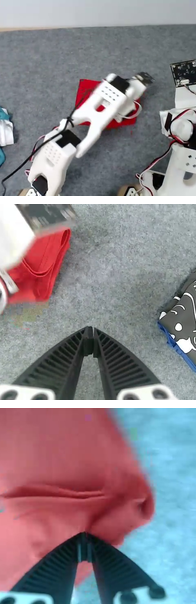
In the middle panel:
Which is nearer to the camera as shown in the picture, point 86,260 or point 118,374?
point 118,374

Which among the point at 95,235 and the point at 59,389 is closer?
the point at 59,389

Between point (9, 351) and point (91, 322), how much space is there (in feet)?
0.392

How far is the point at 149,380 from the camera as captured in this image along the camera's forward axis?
0.084m

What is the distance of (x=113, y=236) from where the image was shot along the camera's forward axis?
0.965 feet

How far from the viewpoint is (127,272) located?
29.3 centimetres

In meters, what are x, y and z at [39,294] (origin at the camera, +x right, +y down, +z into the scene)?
(-0.080, -0.010, 0.254)

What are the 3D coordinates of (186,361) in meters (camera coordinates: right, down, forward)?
(0.142, 0.095, 0.289)

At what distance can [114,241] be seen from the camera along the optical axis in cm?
29.4

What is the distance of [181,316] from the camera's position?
10.03 inches

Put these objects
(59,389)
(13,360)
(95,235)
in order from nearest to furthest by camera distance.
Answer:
(59,389) < (13,360) < (95,235)

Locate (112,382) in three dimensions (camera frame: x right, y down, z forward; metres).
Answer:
(0.007, 0.036, 0.083)

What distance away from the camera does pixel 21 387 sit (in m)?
0.076

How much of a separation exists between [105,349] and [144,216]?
0.271 m

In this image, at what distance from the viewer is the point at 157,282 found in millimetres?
299

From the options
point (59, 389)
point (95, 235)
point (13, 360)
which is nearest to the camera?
point (59, 389)

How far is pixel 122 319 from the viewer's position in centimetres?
28.6

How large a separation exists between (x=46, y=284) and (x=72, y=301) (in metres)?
0.045

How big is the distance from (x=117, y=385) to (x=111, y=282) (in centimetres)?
21.8

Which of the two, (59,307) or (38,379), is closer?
(38,379)

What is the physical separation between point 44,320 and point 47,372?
190mm

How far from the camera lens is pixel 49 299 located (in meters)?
0.273
